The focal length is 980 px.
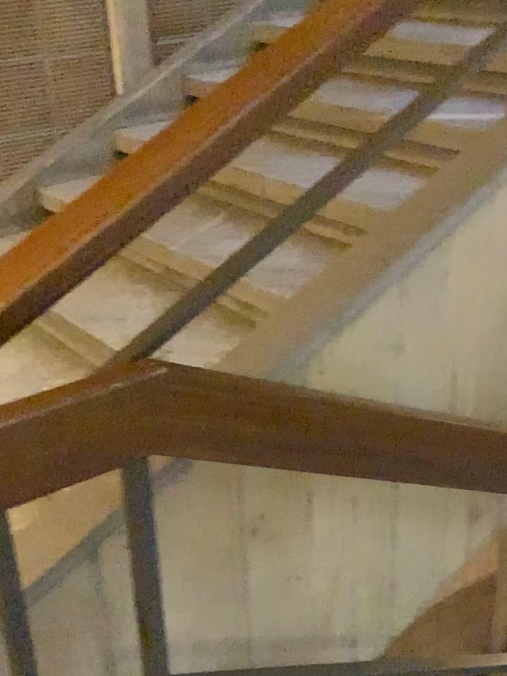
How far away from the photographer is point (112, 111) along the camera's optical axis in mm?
3541

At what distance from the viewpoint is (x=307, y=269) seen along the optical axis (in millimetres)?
2638

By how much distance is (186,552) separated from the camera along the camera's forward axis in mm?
1603

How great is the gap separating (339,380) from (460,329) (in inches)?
11.6

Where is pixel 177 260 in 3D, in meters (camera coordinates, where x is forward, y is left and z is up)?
(2.99, 0.23, 0.23)

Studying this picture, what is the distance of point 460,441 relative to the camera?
1.60 m

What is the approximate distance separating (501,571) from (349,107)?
5.28ft

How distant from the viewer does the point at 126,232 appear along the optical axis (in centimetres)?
138

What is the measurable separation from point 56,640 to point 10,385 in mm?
1386

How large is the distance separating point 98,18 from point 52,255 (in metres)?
2.59

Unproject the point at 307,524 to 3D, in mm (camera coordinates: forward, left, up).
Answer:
(1747, -97, -335)

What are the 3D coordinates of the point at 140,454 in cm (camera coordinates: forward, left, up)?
(125, 15, -15)

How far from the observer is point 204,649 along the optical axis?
5.49 feet

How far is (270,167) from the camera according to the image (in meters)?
2.98

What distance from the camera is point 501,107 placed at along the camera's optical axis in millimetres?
2702

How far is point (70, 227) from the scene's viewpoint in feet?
4.46
